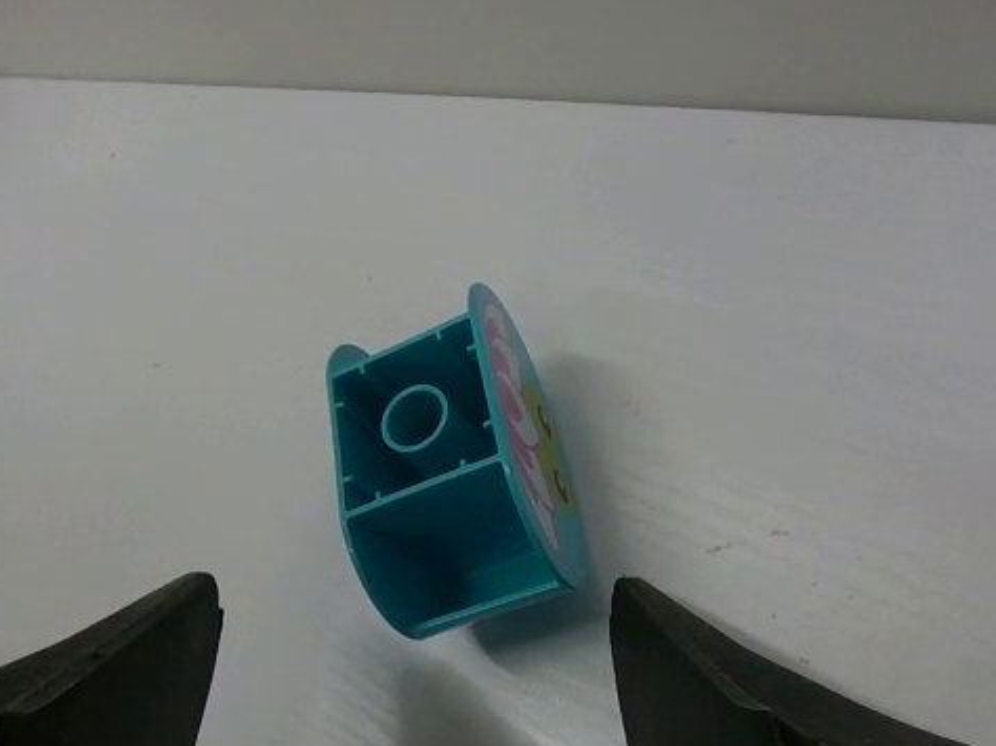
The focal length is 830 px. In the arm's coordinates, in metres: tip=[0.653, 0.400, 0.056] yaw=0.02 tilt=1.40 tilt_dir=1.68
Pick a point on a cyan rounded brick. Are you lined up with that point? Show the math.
Cyan rounded brick: at (448, 486)
Where the gripper would land if lowered straight down: (410, 595)
Offset right in the picture ≈ 0.016 m
Offset up in the picture ≈ 0.009 m
Picture right, in the arm's axes = (cos(yaw), sin(yaw)) = (cos(0.02), sin(0.02)) = (1.000, 0.020)
Picture up, in the arm's axes = (-sin(yaw), cos(yaw)) = (-0.020, 1.000)
Move = offset right × picture right + offset up × picture up = 0.016 × (1.000, 0.020) + 0.009 × (-0.020, 1.000) = (0.016, 0.009) m
New position = tip + move = (0.653, 0.400) + (0.016, 0.009) = (0.669, 0.409) m
Distance to move = √(0.016² + 0.009²) = 0.018 m
Lined up (within 0.02 m)? 0.018 < 0.02, so yes
